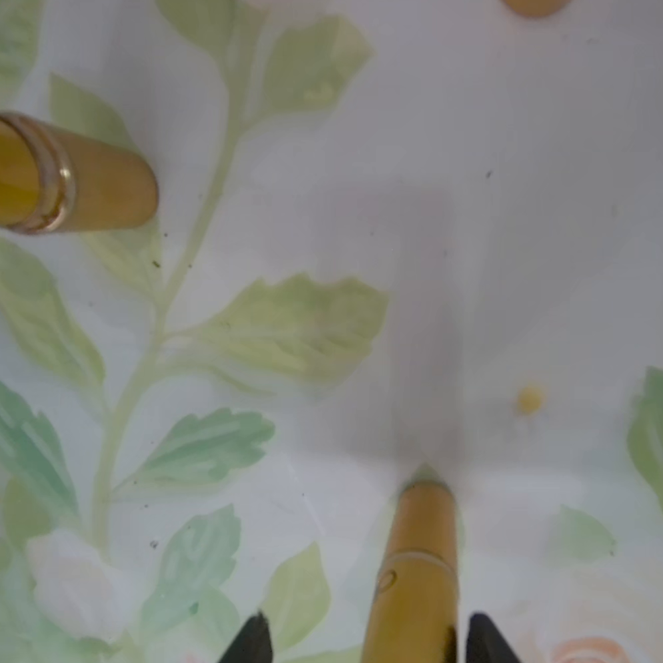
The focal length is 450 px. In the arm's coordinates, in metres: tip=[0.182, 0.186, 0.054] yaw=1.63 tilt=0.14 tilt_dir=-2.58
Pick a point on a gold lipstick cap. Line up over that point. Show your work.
Gold lipstick cap: at (2, 169)
Where the gripper would land: (380, 502)
Gap right in the picture ≈ -0.060 m
Gap up in the picture ≈ 0.085 m
Picture right, in the arm's axes = (cos(yaw), sin(yaw)) = (cos(1.63), sin(1.63)) = (-0.059, 0.998)
Picture up, in the arm's axes = (-sin(yaw), cos(yaw)) = (-0.998, -0.059)
Move = gap right × picture right + gap up × picture up = -0.060 × (-0.059, 0.998) + 0.085 × (-0.998, -0.059) = (-0.081, -0.065) m
Target = tip + move = (0.182, 0.186) + (-0.081, -0.065) = (0.101, 0.121) m
Length of the move = √((-0.081)² + (-0.065)²) = 0.104 m
Lined up before the move (within 0.02 m)? 0.104 ≥ 0.02, so no
